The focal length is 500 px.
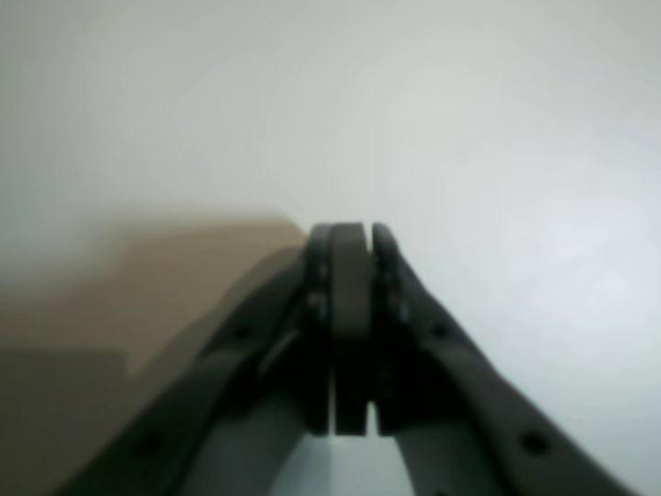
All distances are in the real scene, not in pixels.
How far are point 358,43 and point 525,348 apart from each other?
91 millimetres

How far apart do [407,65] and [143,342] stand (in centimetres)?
9.7

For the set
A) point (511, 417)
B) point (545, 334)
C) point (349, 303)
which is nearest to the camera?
point (511, 417)

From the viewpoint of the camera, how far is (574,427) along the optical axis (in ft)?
0.438

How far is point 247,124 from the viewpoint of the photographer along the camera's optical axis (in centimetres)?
12.6

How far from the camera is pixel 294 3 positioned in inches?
4.98

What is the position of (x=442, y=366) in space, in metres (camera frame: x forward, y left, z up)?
(0.075, -0.017, -0.018)

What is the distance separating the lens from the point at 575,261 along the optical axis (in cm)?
13.3

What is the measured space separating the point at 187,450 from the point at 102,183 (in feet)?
0.275

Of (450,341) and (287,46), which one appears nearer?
(450,341)

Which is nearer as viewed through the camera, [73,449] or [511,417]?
[511,417]

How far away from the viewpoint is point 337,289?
3.84 inches

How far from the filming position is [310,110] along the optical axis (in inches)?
5.00

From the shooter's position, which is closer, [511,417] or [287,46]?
[511,417]

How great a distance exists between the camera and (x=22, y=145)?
0.402ft

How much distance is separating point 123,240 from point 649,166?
0.462ft

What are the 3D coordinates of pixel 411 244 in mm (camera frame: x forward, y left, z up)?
(129, -21, 1)

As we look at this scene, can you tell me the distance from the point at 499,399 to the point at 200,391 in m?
0.043

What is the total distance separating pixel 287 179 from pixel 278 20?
3.9cm

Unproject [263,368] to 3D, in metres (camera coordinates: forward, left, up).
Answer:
(0.080, 0.011, -0.020)

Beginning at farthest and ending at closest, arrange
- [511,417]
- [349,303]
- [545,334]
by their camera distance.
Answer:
1. [545,334]
2. [349,303]
3. [511,417]

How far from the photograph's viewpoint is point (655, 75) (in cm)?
13.5

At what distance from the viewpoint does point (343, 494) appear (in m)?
0.129
